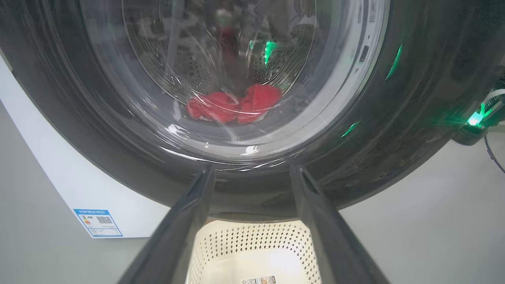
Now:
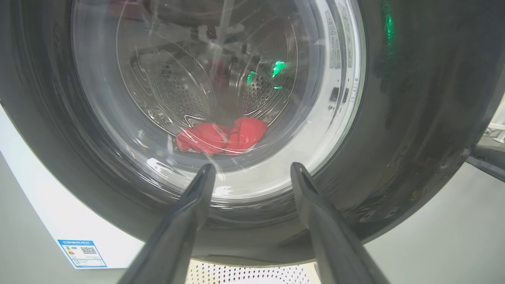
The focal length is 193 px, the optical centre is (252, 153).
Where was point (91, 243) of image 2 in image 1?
[107, 212]
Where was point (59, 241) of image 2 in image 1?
[75, 211]
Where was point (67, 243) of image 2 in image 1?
[83, 213]
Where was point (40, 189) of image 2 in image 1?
[53, 157]
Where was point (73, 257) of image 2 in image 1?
[90, 227]
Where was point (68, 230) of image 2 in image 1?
[83, 200]
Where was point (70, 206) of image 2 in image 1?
[84, 174]
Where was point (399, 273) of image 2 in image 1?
[409, 248]
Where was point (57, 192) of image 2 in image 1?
[71, 160]
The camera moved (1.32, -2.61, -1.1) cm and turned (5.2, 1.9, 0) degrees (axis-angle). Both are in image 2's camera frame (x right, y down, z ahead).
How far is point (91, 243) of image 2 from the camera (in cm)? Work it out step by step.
Same point in image 1: (107, 212)
Lens distortion: too large to triangulate
Estimated depth ≈ 38.8 cm
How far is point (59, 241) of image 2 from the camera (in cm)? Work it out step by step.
Same point in image 1: (75, 211)
Lens distortion: too large to triangulate
Estimated depth ≈ 37.3 cm
